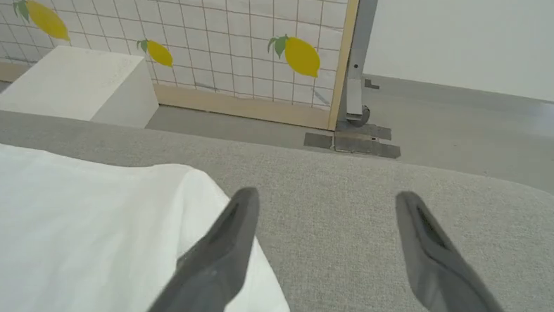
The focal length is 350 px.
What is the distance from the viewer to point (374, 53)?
3.049ft

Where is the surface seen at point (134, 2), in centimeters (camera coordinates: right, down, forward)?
(-30.4, -32.9, 78.0)

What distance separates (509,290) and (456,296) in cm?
24.5

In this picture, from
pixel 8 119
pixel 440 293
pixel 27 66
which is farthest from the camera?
pixel 27 66

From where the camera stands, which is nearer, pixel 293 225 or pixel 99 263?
pixel 99 263

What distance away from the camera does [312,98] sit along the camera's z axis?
0.862 metres

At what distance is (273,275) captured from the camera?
23.8 cm

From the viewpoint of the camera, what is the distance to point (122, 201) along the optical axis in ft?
0.944

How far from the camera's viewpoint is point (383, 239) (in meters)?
0.279

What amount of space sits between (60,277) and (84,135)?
17.1cm

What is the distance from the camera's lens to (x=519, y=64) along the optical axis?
864 mm

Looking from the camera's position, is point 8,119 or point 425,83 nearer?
point 8,119

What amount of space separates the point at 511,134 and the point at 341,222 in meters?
0.905

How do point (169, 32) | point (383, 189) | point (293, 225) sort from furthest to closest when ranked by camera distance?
1. point (169, 32)
2. point (383, 189)
3. point (293, 225)

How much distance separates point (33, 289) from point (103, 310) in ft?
0.177

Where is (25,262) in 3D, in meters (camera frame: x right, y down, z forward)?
(-0.173, 0.074, 0.251)

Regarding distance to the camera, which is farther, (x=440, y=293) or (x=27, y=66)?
(x=27, y=66)

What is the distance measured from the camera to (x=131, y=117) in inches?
33.81

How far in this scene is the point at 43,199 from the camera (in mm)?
292

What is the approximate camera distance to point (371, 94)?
105.4 cm

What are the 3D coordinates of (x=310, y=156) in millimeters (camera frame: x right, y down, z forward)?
(36, 1, 362)

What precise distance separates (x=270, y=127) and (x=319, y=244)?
684mm

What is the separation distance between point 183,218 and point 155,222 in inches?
0.79
